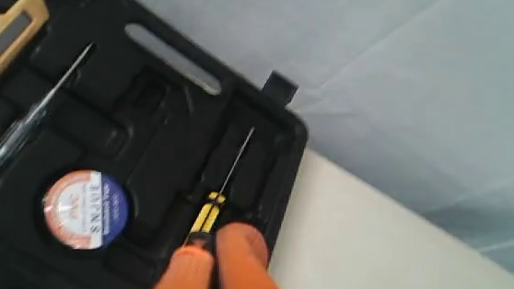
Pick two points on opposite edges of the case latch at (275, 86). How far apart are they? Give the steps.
Real span ≈ 3.2 cm
Endpoints: (267, 80), (292, 98)
Apparent span = √((292 - 267)² + (98 - 80)²) = 31 px
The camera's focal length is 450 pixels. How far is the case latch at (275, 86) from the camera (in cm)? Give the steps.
Depth = focal length × real span / apparent span = 450 × 3.2 / 31 = 46.5 cm
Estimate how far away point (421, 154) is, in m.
0.524
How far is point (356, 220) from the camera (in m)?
0.445
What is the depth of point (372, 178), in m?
0.588
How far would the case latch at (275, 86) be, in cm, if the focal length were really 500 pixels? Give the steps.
Depth = focal length × real span / apparent span = 500 × 3.2 / 31 = 51.6 cm
